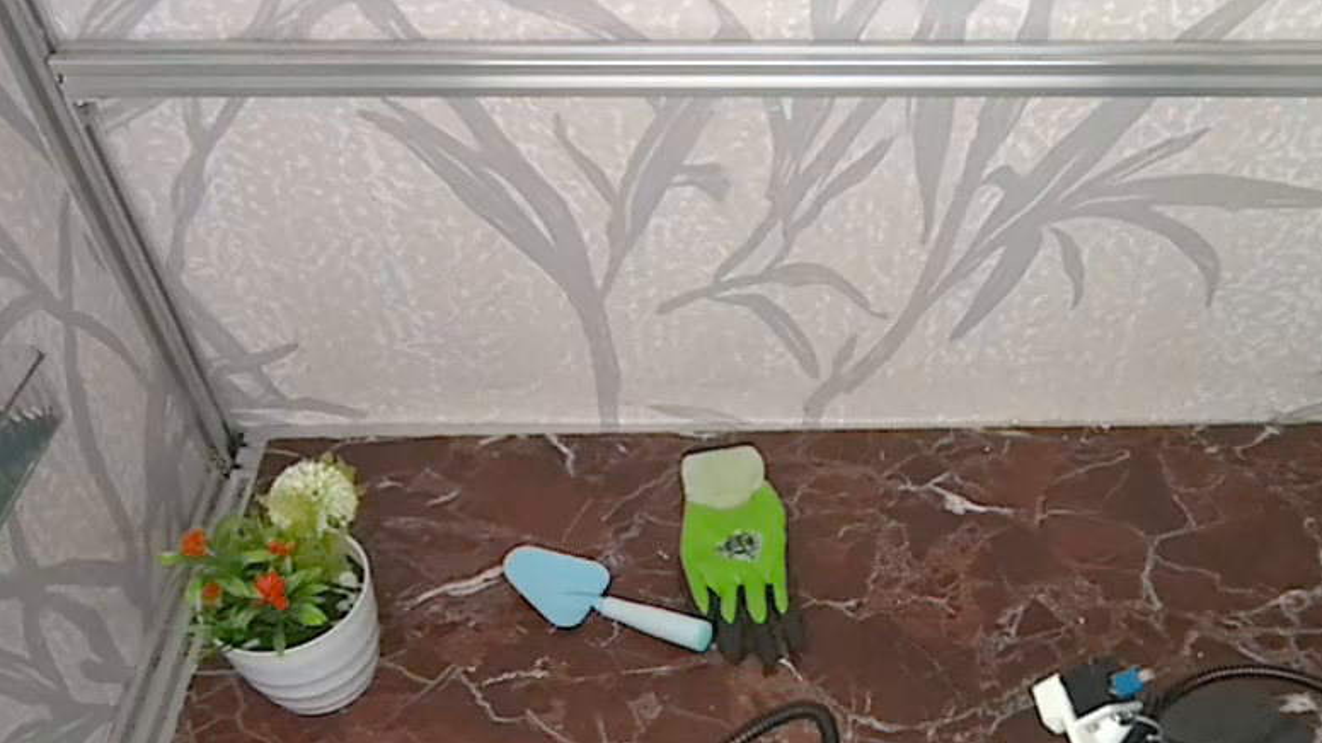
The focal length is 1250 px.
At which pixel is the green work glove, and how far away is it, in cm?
(735, 532), 113.5 cm
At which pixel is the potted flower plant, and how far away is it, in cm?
(281, 590), 91.8 cm
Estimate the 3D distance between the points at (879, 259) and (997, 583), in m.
0.31
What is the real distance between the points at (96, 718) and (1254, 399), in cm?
111.3
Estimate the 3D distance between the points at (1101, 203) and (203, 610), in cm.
80.4
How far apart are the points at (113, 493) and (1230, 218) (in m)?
1.01
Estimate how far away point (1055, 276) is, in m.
1.15
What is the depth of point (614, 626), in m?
1.09
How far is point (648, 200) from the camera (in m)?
1.07
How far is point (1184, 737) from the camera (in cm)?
62.5
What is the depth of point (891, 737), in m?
1.02
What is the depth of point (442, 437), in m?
1.24
